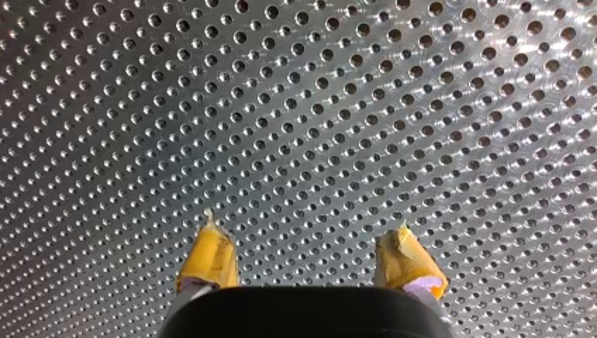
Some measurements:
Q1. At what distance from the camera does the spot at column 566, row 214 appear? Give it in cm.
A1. approximately 32.3 centimeters

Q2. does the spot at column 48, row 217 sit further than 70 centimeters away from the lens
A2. no

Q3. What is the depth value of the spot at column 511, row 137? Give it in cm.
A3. approximately 29.7 centimeters

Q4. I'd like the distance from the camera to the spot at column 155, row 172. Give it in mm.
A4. approximately 370 millimeters

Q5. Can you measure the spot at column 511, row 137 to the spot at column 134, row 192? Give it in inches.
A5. approximately 12.3 inches

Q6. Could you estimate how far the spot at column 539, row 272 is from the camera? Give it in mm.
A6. approximately 363 millimeters

